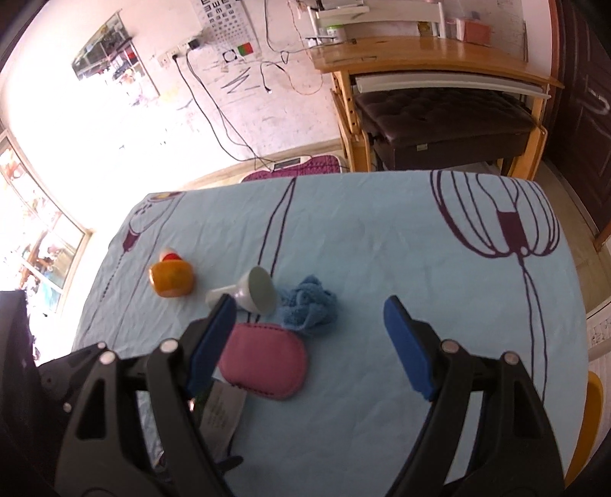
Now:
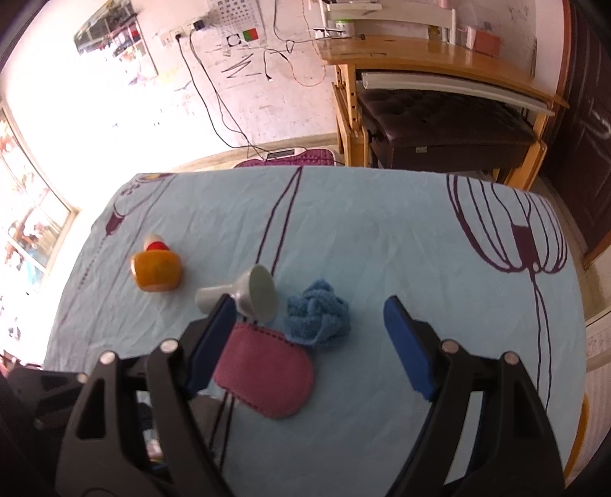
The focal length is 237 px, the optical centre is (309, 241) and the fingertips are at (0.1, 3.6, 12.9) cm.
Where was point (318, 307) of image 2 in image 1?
[306, 298]
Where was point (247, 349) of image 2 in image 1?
[248, 341]
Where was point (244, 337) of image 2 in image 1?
[246, 330]
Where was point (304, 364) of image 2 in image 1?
[298, 349]
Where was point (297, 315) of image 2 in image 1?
[288, 306]
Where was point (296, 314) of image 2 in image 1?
[288, 305]
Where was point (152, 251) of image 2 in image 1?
[167, 261]
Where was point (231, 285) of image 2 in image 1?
[235, 285]
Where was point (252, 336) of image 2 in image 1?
[253, 328]
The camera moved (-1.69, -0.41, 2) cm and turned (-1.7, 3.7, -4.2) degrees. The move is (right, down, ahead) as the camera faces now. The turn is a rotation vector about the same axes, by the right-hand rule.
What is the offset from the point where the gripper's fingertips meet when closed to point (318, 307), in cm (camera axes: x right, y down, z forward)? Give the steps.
Match in image 1: (306, 298)
Lens distortion: small
Without the rotation = (306, 298) rotated by (1.7, -3.7, 4.2) degrees = (287, 290)
Disparity in x = 287 − 318 = -31 px
Pixels from centre = 287 − 309 = -22 px
Depth = (focal length × move right − pixels from centre × move ahead) ÷ disparity = (237 × (-1.69) − (-22) × 2) ÷ (-31) = (-400.53 − (-44)) ÷ (-31) = -356.53 ÷ (-31) = 11.5 cm
Right of the camera = (x − centre x) × depth ÷ focal length = (318 − 309) × 11.5 ÷ 237 = 0.4 cm
Down from the camera = (y − centre y) × depth ÷ focal length = (307 − 241) × 11.5 ÷ 237 = 3.2 cm
From the fingertips = (right, down, depth) − fingertips = (0.4, 3.2, 11.5) − (0.1, 3.6, 12.9) = (0.3, -0.4, -1.4) cm
Would closing now pinch that exact spot? yes
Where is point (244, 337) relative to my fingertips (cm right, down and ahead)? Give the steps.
Match in image 1: (246, 330)
Lens distortion: small
Without the rotation = (246, 330) rotated by (1.7, -3.7, 4.2) degrees = (224, 318)
Disparity in x = 224 − 244 = -20 px
Pixels from centre = 224 − 309 = -85 px
Depth = (focal length × move right − pixels from centre × move ahead) ÷ disparity = (237 × (-1.69) − (-85) × 2) ÷ (-20) = (-400.53 − (-170)) ÷ (-20) = -230.53 ÷ (-20) = 11.5 cm
Right of the camera ≈ -3.5 cm
Down from the camera ≈ 5.1 cm
From the fingertips = (right, down, depth) − fingertips = (-3.5, 5.1, 11.5) − (0.1, 3.6, 12.9) = (-3.6, 1.5, -1.4) cm
Would closing now pinch that exact spot? maybe
